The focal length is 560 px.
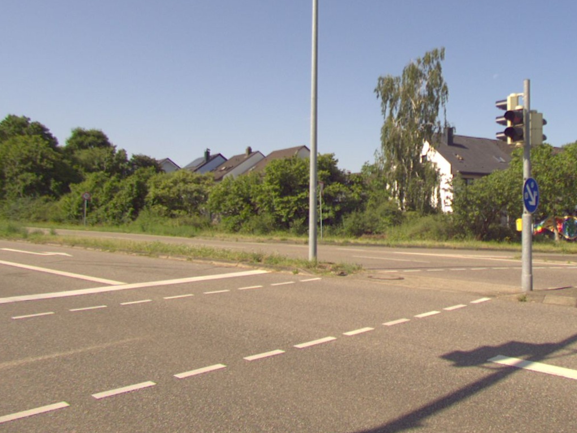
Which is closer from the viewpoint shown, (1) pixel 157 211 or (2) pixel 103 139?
(1) pixel 157 211

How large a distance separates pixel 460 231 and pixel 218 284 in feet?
68.6

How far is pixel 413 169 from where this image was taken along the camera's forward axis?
1531 inches

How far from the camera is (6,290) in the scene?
407 inches

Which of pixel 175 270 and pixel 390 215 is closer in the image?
pixel 175 270

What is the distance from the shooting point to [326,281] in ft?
34.7

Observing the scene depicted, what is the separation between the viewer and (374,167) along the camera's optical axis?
37.1 metres

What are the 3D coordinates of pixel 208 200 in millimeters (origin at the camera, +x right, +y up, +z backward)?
(-6221, 1273, -45832)

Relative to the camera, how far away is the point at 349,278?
35.8 feet

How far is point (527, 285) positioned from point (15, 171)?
62.2m

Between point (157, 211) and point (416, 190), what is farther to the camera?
point (157, 211)

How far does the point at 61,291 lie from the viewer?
10134mm

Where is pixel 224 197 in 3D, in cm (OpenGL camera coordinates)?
(-417, 124, -3850)

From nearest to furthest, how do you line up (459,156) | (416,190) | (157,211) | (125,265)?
1. (125,265)
2. (416,190)
3. (157,211)
4. (459,156)

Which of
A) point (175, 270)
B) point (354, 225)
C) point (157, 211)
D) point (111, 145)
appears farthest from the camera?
point (111, 145)

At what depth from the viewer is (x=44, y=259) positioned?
16478mm

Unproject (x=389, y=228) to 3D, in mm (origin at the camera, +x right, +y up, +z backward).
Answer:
(5910, -646, -32396)

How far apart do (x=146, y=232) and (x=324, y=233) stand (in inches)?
452

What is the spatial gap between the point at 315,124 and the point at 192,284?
4.54 m

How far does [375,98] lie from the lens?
3932cm

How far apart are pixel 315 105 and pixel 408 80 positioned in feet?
88.7

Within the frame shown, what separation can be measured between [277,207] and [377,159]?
11887 millimetres

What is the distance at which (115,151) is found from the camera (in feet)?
256
